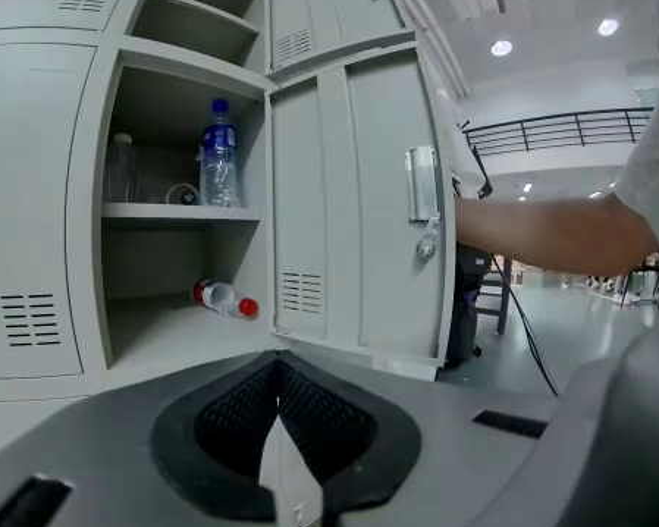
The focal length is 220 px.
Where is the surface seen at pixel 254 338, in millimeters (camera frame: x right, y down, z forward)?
(-113, 120, 328)

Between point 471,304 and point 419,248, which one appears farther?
point 471,304

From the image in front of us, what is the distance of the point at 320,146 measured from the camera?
304 mm

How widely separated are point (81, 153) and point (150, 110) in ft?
0.789

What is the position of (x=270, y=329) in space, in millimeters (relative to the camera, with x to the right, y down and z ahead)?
(-94, 111, 352)

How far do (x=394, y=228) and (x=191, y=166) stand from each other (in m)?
0.596

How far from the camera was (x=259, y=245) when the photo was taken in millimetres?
396

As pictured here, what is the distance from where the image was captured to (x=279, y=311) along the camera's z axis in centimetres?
36.3

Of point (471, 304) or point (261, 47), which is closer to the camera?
point (261, 47)

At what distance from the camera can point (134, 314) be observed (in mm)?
343

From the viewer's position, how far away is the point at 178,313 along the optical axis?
0.392 meters

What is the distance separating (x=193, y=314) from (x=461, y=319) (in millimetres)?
1534

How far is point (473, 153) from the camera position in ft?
3.687

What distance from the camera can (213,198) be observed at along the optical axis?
0.353 metres

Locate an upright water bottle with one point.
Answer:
(220,156)

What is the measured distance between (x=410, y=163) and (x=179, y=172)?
0.599 metres

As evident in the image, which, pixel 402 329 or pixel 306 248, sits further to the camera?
pixel 306 248

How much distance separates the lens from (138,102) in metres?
0.238
